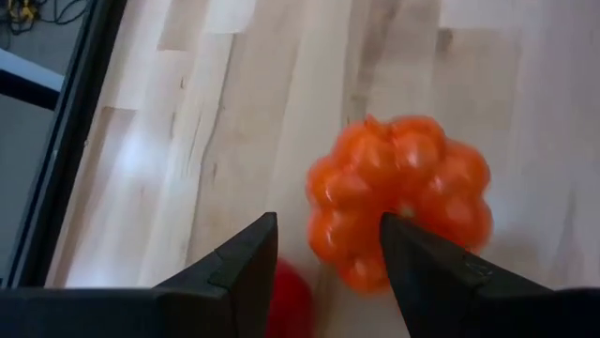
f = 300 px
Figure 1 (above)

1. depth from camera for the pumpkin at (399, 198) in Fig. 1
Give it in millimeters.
115 mm.
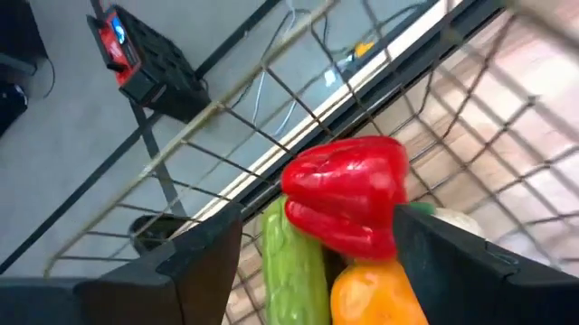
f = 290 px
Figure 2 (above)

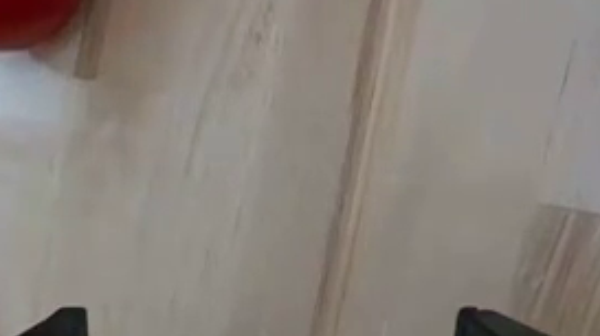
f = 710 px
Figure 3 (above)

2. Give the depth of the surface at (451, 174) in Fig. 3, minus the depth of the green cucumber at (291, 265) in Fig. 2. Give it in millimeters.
32 mm.
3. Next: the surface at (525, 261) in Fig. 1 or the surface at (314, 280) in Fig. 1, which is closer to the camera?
The surface at (525, 261) in Fig. 1.
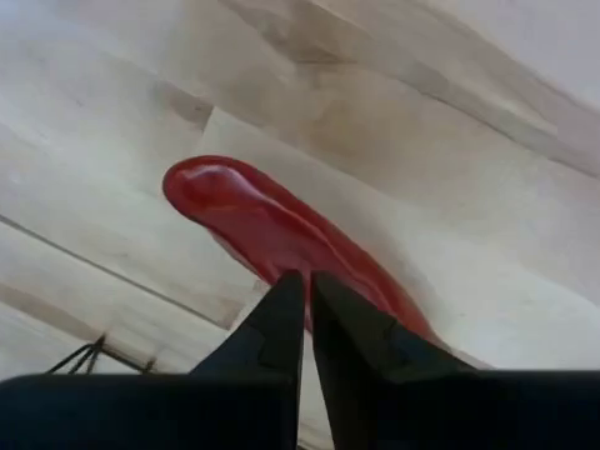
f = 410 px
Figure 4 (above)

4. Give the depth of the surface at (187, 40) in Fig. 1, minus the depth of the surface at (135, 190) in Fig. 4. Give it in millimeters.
89 mm.
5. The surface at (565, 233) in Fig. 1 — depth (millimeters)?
145 mm.
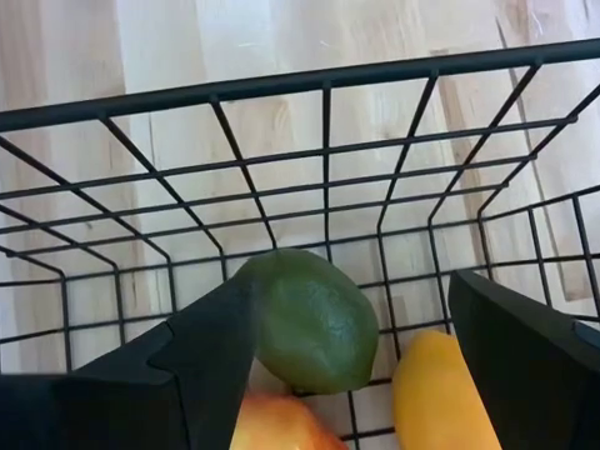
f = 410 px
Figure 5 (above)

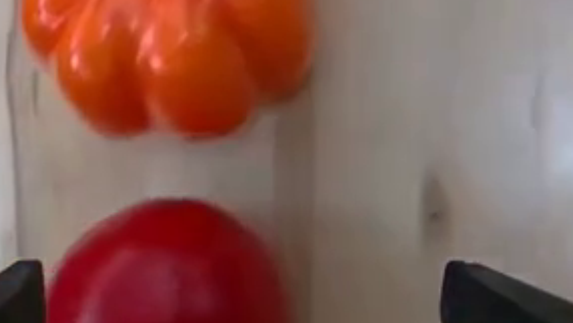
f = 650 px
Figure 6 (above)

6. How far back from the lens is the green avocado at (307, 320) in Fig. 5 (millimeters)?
167 mm.
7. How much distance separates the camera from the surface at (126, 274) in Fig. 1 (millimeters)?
224 mm.
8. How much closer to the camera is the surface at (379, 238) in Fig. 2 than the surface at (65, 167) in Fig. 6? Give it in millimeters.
70 mm.
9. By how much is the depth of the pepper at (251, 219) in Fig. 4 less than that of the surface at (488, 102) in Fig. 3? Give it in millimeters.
89 mm.
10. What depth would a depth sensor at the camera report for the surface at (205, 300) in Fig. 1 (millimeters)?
46 mm.
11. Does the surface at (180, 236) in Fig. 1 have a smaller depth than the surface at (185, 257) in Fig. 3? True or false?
True.
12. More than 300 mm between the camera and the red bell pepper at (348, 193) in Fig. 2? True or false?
False.
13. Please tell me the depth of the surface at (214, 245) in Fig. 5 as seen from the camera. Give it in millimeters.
221 mm.
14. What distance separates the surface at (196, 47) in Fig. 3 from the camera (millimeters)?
259 mm.
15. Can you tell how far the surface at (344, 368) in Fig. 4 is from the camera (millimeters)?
74 mm.
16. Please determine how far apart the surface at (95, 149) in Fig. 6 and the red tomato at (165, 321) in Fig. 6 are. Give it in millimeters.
87 mm.
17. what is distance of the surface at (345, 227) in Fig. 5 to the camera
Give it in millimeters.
219 mm.
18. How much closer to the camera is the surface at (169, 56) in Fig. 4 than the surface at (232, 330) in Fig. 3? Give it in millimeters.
103 mm.
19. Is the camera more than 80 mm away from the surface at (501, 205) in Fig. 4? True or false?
True.
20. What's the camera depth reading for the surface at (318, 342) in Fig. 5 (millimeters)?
165 mm.
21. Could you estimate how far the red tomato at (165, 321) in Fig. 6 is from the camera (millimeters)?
155 mm.
